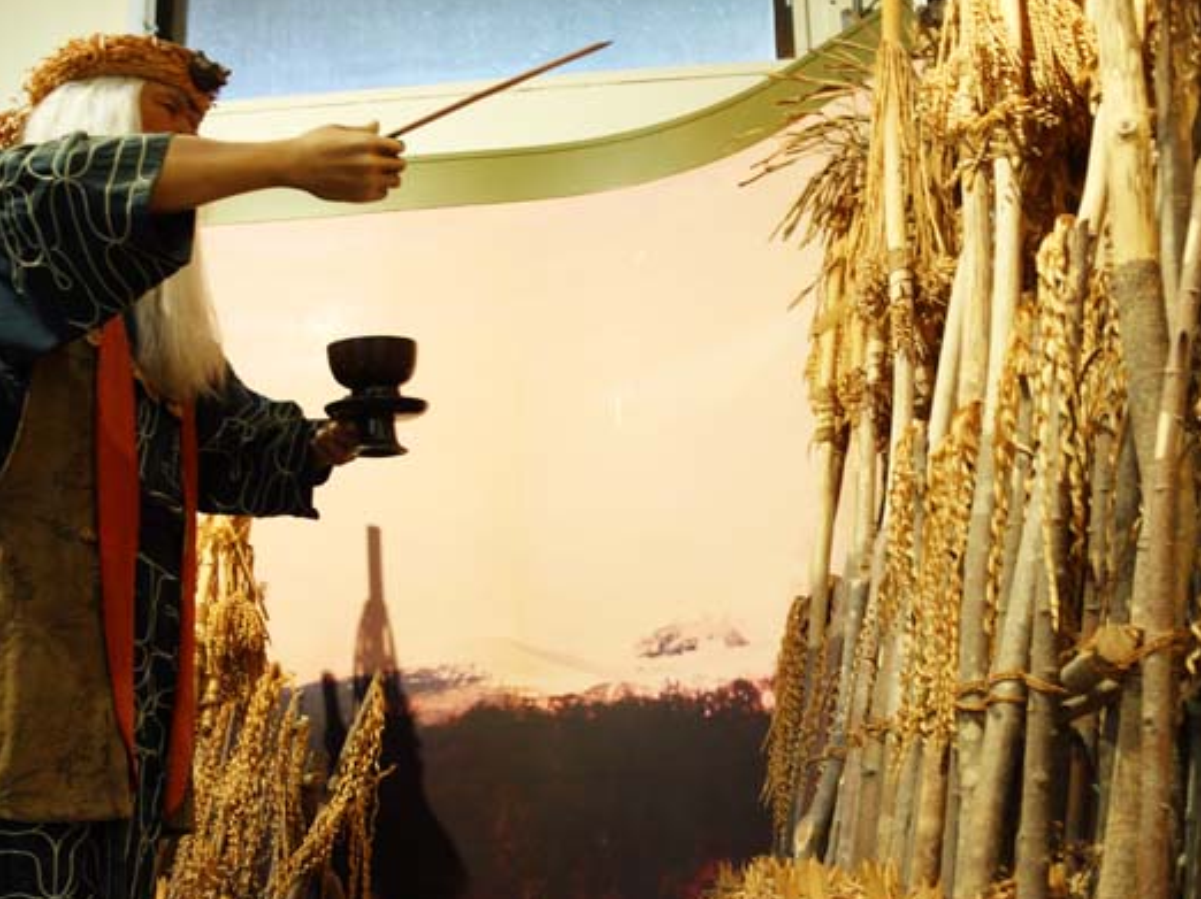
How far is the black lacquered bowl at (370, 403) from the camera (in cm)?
229.5
